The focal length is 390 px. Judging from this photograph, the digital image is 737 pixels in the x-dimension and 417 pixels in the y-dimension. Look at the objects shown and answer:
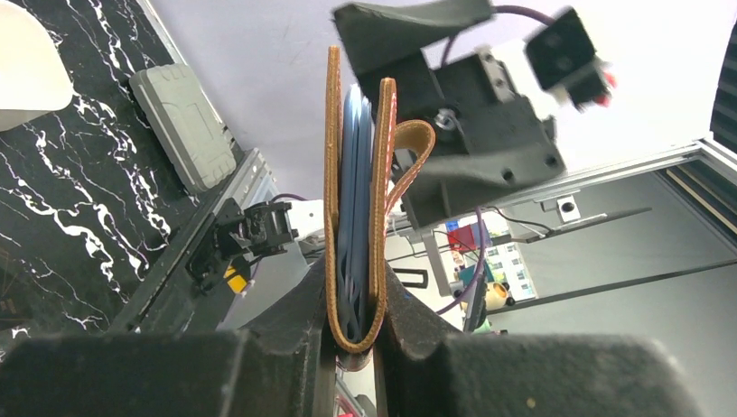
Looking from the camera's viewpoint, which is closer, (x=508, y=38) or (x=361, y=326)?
(x=361, y=326)

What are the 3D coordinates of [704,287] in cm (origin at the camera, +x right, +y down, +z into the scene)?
(234.2, 55.2, 275.0)

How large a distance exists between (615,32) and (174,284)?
86.9cm

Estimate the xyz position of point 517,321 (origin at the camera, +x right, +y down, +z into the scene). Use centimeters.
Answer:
(110.7, 84.6, 292.5)

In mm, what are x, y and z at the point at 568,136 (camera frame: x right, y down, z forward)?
(432, -155, 850)

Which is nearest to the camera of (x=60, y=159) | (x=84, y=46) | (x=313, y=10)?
(x=60, y=159)

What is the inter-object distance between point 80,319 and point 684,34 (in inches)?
40.94

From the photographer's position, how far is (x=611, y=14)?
70.4 centimetres

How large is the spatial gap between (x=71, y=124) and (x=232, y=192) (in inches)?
12.69

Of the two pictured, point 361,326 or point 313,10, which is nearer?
point 361,326

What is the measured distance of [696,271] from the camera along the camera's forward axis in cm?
282.2

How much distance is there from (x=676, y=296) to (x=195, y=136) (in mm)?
3327

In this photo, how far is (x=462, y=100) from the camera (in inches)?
10.91

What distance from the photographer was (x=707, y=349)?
2.514 metres

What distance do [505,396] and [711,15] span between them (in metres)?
0.966

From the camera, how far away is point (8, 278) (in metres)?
0.361

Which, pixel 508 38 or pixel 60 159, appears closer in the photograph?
pixel 60 159

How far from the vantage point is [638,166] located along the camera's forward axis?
848mm

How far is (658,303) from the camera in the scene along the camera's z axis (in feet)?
9.051

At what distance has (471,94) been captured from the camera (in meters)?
0.277

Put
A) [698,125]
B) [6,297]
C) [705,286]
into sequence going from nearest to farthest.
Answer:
[6,297] < [698,125] < [705,286]

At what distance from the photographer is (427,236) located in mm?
977

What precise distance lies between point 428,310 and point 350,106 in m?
0.056
